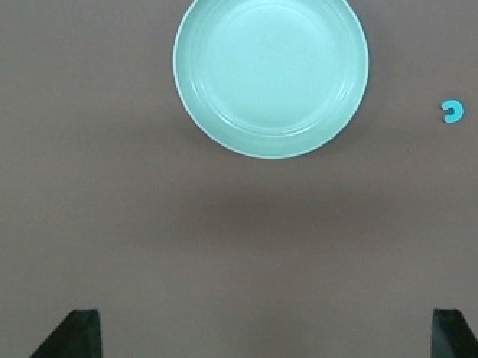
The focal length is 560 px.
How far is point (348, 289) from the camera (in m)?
0.650
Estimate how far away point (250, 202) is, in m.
0.627
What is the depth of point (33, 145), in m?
0.610
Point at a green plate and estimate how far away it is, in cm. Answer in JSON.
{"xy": [272, 57], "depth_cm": 58.5}
